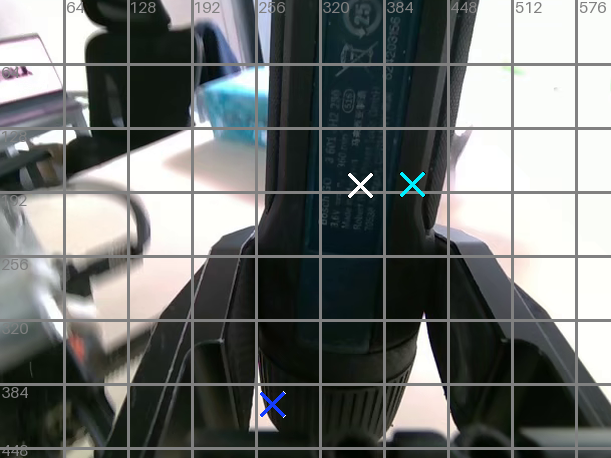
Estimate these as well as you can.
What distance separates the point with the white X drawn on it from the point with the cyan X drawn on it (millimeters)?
9
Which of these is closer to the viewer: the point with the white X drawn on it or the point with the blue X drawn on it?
point with the white X drawn on it
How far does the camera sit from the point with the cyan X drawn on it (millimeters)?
67
